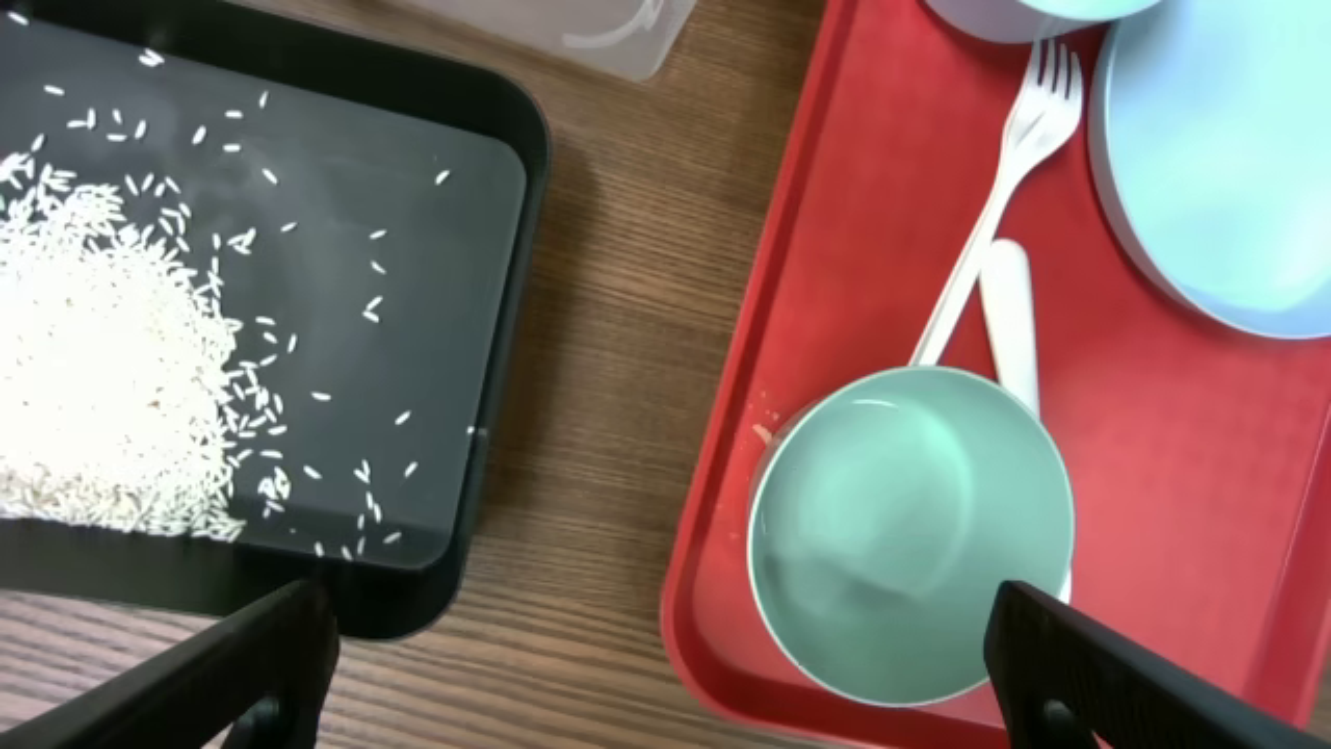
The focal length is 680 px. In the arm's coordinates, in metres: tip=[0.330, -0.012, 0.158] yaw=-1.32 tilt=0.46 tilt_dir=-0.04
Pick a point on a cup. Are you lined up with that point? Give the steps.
Cup: pixel (911, 489)
Spot straight below the gripper: (603, 454)
Error right in the image: about 0.125 m
Error up in the image: about -0.015 m
Image right, in the arm's axes = (cos(yaw), sin(yaw)) = (cos(-1.32), sin(-1.32)) = (0.248, -0.969)
Image up, in the arm's axes = (-sin(yaw), cos(yaw)) = (0.969, 0.248)
Move = error right * image right + error up * image up = 0.125 * (0.248, -0.969) + (-0.015) * (0.969, 0.248) = (0.016, -0.125) m
Goal = tip + move = (0.330, -0.012) + (0.016, -0.125) = (0.346, -0.137) m
Length of the move = sqrt(0.016^2 + (-0.125)^2) = 0.126 m
Lined up (within 0.02 m)? 0.126 >= 0.02, so no
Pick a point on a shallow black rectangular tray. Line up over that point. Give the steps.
Shallow black rectangular tray: pixel (192, 575)
Spot straight below the gripper: (603, 454)
Error right in the image: about -0.139 m
Error up in the image: about -0.037 m
Image right, in the arm's axes = (cos(yaw), sin(yaw)) = (cos(-1.32), sin(-1.32)) = (0.248, -0.969)
Image up, in the arm's axes = (-sin(yaw), cos(yaw)) = (0.969, 0.248)
Move = error right * image right + error up * image up = -0.139 * (0.248, -0.969) + (-0.037) * (0.969, 0.248) = (-0.070, 0.126) m
Goal = tip + move = (0.330, -0.012) + (-0.070, 0.126) = (0.260, 0.114) m
Length of the move = sqrt((-0.070)^2 + 0.126^2) = 0.144 m
Lined up before the move (within 0.02 m)? 0.144 >= 0.02, so no
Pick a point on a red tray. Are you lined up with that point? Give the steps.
Red tray: pixel (1186, 404)
Spot straight below the gripper: (603, 454)
Error right in the image: about 0.259 m
Error up in the image: about 0.020 m
Image right, in the arm's axes = (cos(yaw), sin(yaw)) = (cos(-1.32), sin(-1.32)) = (0.248, -0.969)
Image up, in the arm's axes = (-sin(yaw), cos(yaw)) = (0.969, 0.248)
Move = error right * image right + error up * image up = 0.259 * (0.248, -0.969) + 0.020 * (0.969, 0.248) = (0.084, -0.246) m
Goal = tip + move = (0.330, -0.012) + (0.084, -0.246) = (0.414, -0.258) m
Length of the move = sqrt(0.084^2 + (-0.246)^2) = 0.260 m
Lined up (within 0.02 m)? 0.260 >= 0.02, so no
